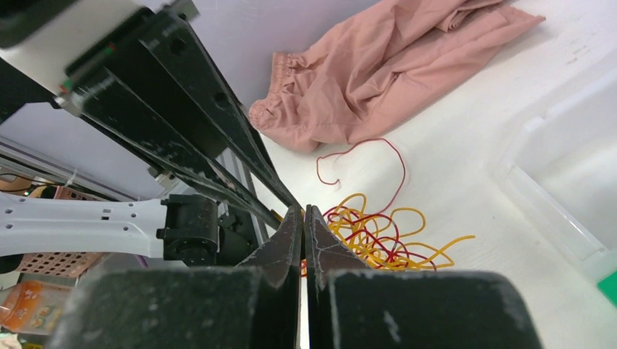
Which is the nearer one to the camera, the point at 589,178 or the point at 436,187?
the point at 589,178

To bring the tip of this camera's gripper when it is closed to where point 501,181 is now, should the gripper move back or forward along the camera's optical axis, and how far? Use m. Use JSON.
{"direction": "forward", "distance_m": 0.158}

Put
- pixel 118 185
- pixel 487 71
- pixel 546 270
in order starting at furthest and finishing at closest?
pixel 118 185 → pixel 487 71 → pixel 546 270

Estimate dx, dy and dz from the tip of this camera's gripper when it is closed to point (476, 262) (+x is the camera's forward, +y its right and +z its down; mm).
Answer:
(165, 173, 71)

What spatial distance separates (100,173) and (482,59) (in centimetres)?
74.3

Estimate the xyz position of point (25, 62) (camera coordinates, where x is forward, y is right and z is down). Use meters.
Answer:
(0.126, -0.114, -0.046)

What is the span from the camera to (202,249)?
40.0 cm

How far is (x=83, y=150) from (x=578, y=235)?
0.777 metres

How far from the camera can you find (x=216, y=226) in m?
0.426

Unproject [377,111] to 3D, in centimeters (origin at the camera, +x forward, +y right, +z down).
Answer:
(45.9, 10.3, -9.3)

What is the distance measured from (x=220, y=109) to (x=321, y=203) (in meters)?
0.317

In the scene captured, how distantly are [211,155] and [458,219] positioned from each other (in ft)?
0.934

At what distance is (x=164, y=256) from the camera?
397mm

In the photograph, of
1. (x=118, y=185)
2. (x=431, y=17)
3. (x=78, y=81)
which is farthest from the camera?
(x=118, y=185)

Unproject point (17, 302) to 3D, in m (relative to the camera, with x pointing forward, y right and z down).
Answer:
(0.564, -0.523, 0.228)

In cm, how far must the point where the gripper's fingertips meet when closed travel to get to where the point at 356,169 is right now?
31.7

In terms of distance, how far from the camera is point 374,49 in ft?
1.556

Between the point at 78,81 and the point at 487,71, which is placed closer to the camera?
the point at 78,81

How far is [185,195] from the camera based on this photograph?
0.422m

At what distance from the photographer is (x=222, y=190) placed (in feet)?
0.575

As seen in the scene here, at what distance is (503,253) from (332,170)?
0.249 meters

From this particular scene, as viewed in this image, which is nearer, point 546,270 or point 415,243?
point 546,270

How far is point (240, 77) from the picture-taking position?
25.20 inches

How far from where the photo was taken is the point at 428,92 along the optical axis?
16.69 inches

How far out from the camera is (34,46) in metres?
0.124

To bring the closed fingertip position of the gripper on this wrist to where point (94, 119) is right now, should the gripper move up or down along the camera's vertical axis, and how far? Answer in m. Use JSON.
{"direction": "up", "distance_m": 0.042}

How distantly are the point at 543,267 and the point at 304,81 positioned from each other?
1.505 ft
